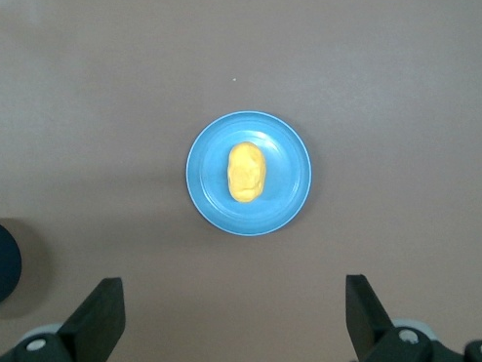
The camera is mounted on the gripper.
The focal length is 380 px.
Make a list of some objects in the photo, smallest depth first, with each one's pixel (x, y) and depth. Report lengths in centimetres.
1. yellow oval object: [247, 165], 55.8 cm
2. blue plate: [288, 182], 60.7 cm

